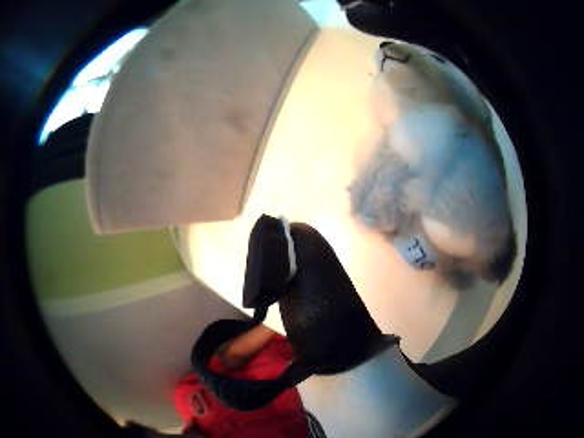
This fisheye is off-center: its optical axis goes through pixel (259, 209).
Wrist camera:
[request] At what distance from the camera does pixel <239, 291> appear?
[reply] Close to 218 mm.
